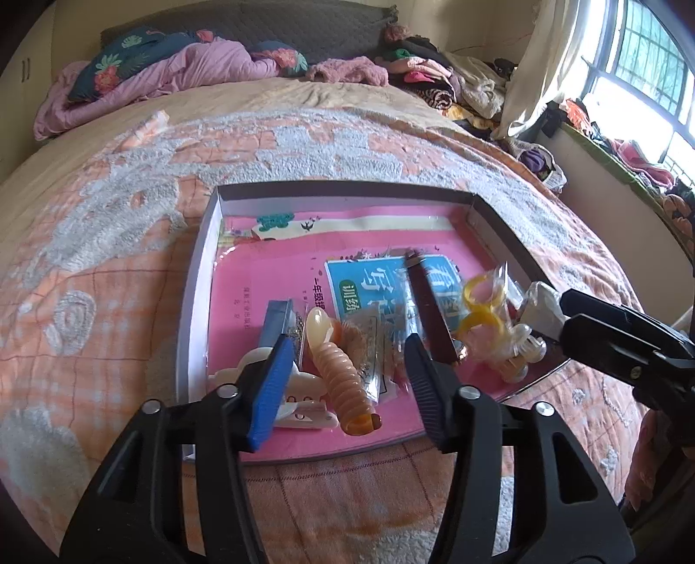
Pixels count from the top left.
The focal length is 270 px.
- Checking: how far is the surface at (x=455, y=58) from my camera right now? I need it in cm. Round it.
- Roughly 125 cm
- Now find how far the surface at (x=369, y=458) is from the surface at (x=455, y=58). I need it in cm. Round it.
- Roughly 208 cm
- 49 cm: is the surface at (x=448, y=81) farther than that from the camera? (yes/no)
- Yes
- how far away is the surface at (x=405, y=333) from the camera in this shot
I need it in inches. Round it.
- Roughly 7 in
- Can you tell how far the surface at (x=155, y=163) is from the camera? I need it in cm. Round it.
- Roughly 31 cm
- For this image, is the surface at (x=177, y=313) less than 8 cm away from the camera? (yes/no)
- No
